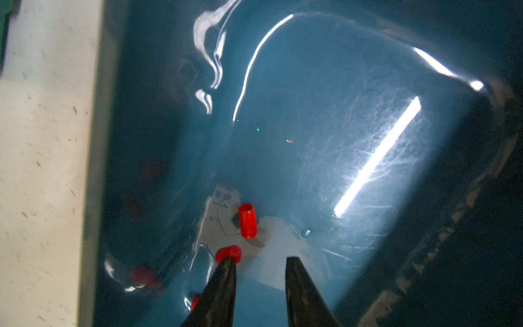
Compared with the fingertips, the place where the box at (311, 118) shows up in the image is higher.
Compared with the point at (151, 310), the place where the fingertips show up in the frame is higher.
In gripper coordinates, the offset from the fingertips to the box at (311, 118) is 2.8 cm to the right, 6.3 cm up and 3.6 cm forward.
